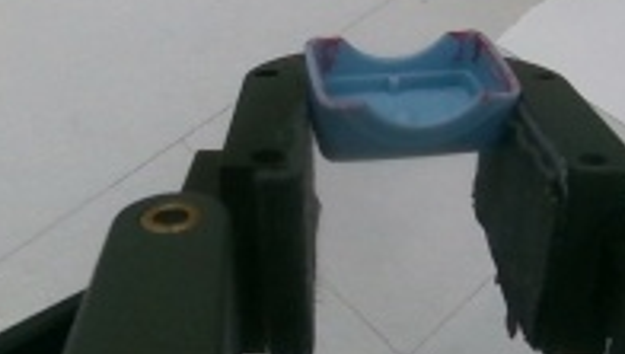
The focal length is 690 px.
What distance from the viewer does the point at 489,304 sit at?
0.166 m

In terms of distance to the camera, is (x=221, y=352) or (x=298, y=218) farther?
(x=298, y=218)

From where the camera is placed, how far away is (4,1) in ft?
0.818

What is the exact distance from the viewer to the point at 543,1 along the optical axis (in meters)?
0.227

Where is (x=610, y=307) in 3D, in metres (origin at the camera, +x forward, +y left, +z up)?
(0.085, -0.038, -0.017)

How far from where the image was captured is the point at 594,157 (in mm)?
84

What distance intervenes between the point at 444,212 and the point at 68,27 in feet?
0.469

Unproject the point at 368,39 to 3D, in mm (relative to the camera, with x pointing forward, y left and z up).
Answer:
(223, -18, 44)

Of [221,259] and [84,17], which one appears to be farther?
[84,17]

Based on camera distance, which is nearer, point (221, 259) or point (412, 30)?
point (221, 259)

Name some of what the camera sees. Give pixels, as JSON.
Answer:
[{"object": "blue cap", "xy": [409, 94]}]

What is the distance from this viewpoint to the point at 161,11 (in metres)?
0.239

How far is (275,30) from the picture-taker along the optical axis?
0.229m

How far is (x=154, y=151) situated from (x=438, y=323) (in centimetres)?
9.5

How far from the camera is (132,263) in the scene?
0.235ft

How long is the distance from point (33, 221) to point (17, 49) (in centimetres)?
7.2

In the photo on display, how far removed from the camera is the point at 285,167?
0.277 ft
